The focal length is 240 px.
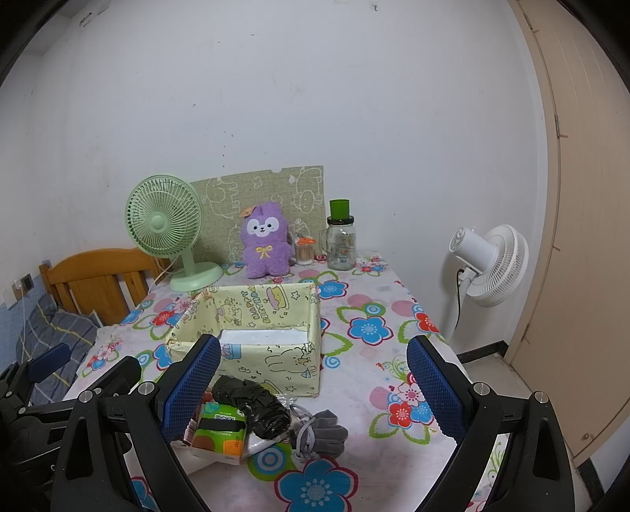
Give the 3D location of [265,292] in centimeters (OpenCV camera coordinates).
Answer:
(-7.8, 3.8, 39.5)

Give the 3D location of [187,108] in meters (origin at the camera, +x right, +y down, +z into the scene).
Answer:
(-0.399, -0.511, 0.566)

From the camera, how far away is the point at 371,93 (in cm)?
59.1

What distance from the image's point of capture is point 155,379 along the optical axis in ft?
1.035

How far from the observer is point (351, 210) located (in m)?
0.744

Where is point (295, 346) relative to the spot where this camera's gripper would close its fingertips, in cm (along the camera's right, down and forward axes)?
(-2.0, 4.7, 12.6)

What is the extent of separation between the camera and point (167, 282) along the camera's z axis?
2.198 ft

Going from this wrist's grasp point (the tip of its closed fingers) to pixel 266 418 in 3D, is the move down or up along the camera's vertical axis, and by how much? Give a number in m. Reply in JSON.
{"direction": "down", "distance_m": 0.121}

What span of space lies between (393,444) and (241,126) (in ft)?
2.652

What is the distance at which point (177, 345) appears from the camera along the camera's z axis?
0.846ft

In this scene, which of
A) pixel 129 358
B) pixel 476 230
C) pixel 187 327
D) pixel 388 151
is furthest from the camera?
pixel 476 230

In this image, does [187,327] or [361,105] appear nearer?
[187,327]

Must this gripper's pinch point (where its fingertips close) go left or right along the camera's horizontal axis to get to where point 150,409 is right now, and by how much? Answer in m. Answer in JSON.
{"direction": "left", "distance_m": 0.054}

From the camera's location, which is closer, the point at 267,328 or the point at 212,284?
the point at 267,328

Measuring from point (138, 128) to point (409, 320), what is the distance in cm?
98.3

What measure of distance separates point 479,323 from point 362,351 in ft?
3.216

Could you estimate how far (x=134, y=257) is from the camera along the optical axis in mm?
707

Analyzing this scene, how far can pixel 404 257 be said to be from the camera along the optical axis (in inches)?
32.16

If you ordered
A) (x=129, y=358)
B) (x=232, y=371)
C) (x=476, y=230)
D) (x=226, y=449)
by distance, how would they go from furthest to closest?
(x=476, y=230)
(x=232, y=371)
(x=226, y=449)
(x=129, y=358)

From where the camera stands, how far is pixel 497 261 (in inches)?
23.53

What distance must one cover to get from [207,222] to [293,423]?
0.674m

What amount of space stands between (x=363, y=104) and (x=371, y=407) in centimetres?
76.6

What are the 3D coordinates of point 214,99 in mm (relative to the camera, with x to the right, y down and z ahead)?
(-304, -526, 566)

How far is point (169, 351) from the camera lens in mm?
257

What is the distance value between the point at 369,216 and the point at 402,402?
1.970ft

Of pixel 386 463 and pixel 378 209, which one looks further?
pixel 378 209

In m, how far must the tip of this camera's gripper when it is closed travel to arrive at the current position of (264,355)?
0.151
